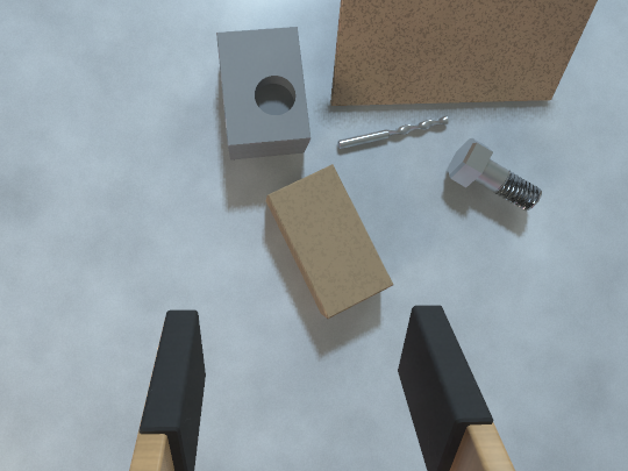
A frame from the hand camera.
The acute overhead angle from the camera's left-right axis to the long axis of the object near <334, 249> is 64°.
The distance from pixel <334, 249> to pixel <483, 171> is 100 mm.
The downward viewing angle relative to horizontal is 82°.
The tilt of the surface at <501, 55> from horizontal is 49°.
